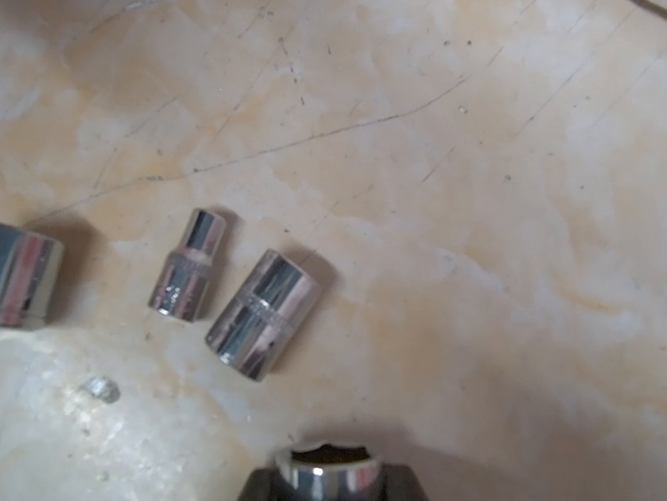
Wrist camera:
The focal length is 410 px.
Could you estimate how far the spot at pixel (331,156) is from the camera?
11.8 cm, roughly.
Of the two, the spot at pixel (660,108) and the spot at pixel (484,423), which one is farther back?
The spot at pixel (660,108) is the more distant one.
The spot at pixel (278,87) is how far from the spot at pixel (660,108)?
About 11.6 cm.
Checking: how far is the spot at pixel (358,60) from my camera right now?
It's 12.4 cm away.
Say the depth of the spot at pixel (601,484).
About 10.5 cm from the camera.
